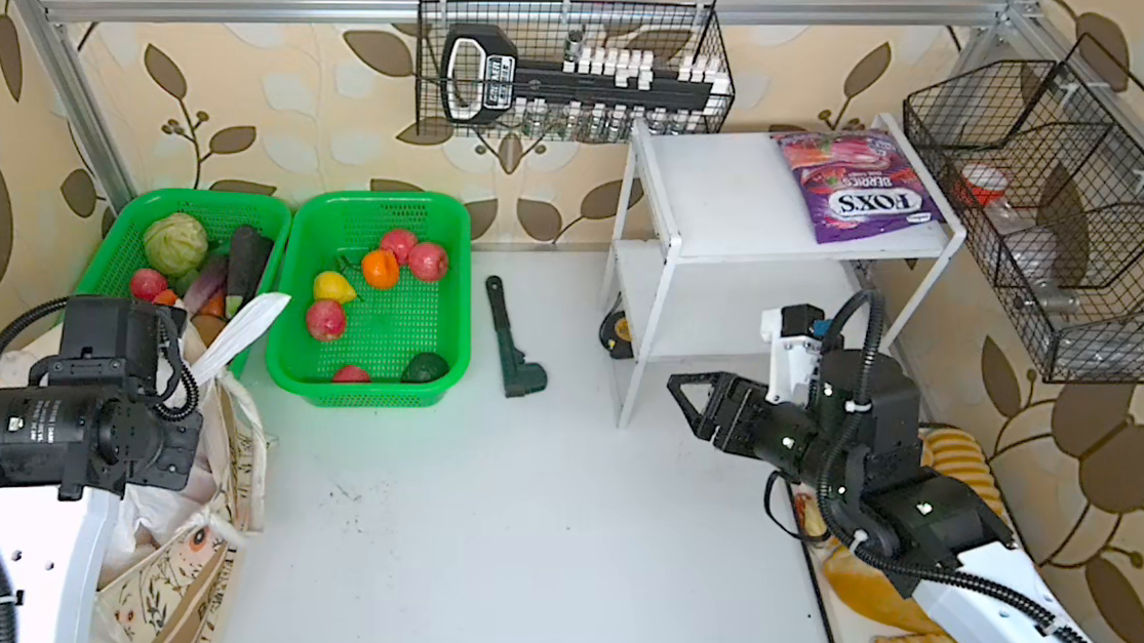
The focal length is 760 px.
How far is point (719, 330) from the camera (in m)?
0.921
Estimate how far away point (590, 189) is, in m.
1.180
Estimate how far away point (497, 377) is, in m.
1.067
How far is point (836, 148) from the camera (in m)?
0.825
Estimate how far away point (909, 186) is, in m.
0.792
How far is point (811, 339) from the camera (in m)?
0.664
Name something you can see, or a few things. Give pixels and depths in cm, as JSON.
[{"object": "orange fruit", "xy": [382, 271], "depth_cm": 113.6}, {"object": "yellow lemon", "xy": [329, 286], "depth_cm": 111.0}, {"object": "black tool set", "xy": [484, 76], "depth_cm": 84.7}, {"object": "pink red apple", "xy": [429, 262], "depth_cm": 113.0}, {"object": "dark green avocado", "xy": [422, 369], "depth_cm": 99.1}, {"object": "green cabbage", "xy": [175, 243], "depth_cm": 111.9}]
